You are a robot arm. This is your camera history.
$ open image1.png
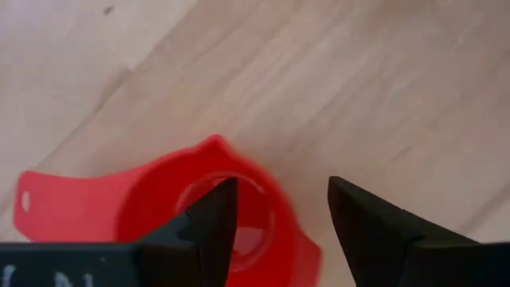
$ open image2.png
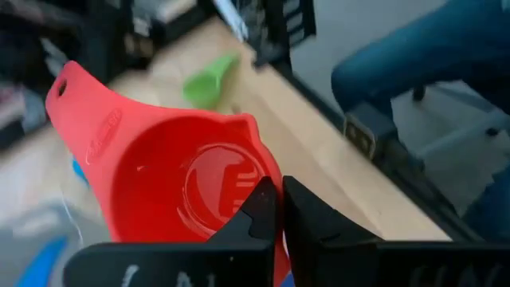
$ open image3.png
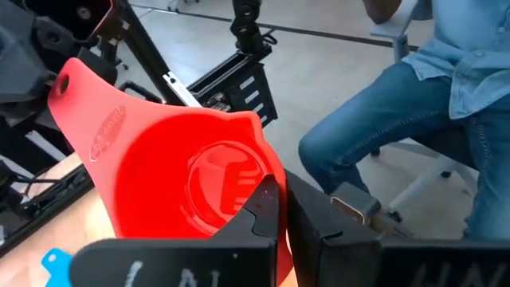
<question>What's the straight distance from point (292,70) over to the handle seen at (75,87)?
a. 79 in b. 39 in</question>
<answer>a. 79 in</answer>
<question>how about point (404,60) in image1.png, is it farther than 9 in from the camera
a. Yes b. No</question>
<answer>b. No</answer>
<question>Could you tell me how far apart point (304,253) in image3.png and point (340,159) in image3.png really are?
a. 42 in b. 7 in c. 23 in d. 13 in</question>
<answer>c. 23 in</answer>
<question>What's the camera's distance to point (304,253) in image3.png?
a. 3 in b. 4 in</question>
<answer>a. 3 in</answer>
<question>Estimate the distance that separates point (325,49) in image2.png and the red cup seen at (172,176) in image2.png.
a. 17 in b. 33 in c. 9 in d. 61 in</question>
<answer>d. 61 in</answer>
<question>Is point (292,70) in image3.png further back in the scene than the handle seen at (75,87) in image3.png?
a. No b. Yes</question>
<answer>b. Yes</answer>
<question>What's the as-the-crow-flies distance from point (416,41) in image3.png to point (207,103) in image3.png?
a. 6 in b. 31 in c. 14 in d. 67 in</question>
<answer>d. 67 in</answer>
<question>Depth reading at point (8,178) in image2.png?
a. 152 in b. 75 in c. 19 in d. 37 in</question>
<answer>c. 19 in</answer>
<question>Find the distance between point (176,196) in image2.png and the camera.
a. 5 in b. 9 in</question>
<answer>a. 5 in</answer>
